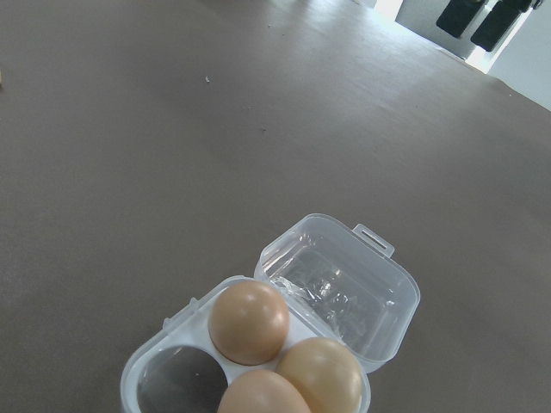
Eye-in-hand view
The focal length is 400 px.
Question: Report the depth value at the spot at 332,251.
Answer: 31.8cm

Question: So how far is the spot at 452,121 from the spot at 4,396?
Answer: 66.2cm

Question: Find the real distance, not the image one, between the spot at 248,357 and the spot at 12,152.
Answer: 23.4cm

